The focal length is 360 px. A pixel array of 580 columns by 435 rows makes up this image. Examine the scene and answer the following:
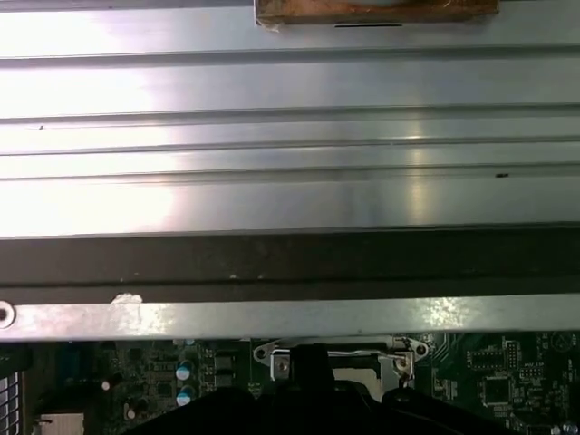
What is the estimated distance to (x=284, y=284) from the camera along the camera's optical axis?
0.06 m

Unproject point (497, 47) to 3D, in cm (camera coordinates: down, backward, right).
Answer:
(-11.6, -23.8, 14.0)

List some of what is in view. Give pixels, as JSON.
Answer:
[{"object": "socket", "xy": [334, 358]}]

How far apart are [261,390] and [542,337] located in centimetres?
17.0

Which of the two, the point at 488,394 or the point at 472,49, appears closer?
the point at 488,394

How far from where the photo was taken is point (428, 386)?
21.1 cm

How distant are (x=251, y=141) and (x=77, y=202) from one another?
127 mm

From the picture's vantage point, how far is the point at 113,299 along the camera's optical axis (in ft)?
0.21

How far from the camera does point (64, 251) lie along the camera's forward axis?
6.4 cm

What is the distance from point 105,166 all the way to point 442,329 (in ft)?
0.79

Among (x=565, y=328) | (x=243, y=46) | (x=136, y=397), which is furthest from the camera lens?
(x=243, y=46)

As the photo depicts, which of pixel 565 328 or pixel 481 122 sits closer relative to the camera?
pixel 565 328

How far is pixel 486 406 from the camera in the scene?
0.21 m

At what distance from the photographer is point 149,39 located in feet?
0.78

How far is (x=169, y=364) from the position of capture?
0.21 m

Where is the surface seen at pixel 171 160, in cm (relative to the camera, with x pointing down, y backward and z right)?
(-4.1, -24.3, -7.9)

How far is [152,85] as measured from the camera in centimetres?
23.8

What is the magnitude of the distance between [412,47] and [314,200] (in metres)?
0.12
